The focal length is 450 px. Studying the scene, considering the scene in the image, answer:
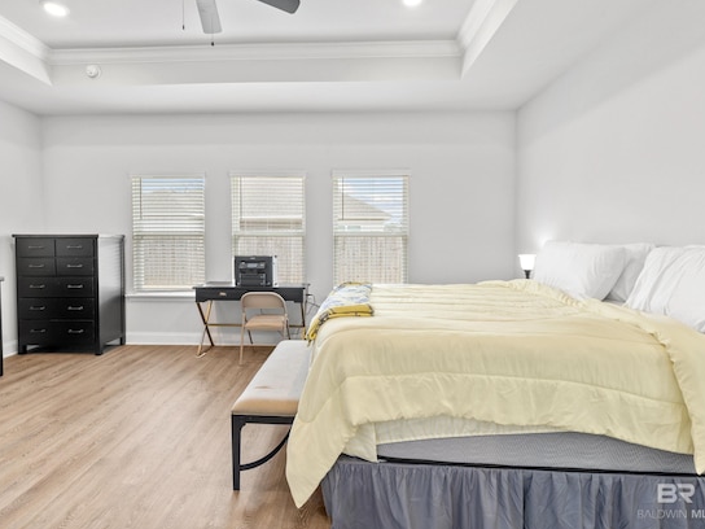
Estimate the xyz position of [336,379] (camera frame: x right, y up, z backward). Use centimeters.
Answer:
(-7, -45, -177)

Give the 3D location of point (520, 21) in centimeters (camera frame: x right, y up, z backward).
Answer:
(110, 160, -303)

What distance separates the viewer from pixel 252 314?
504cm

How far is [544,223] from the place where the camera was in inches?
171

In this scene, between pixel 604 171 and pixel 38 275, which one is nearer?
pixel 604 171

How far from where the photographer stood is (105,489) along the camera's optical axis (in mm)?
2100

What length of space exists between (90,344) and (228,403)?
7.27 feet

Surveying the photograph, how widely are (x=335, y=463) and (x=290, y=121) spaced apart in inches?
159

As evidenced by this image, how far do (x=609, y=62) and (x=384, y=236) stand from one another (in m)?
2.59

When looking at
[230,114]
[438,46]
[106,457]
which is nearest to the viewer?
[106,457]

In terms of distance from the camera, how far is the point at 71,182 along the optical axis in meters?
4.99

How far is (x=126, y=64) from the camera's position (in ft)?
13.0

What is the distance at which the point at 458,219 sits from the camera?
5092 millimetres

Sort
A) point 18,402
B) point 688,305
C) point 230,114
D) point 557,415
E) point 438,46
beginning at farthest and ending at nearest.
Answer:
point 230,114, point 438,46, point 18,402, point 688,305, point 557,415

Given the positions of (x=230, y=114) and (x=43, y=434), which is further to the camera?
(x=230, y=114)

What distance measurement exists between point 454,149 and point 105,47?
3.57 meters

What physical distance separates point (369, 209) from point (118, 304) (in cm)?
301

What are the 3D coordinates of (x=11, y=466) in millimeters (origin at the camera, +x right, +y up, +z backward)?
(-1807, -1066, -2294)

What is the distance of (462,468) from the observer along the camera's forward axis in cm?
178

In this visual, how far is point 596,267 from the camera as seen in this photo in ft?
9.29

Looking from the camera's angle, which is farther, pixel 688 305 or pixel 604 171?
pixel 604 171

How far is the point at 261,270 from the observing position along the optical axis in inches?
182

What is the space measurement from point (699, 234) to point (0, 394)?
4.78 metres
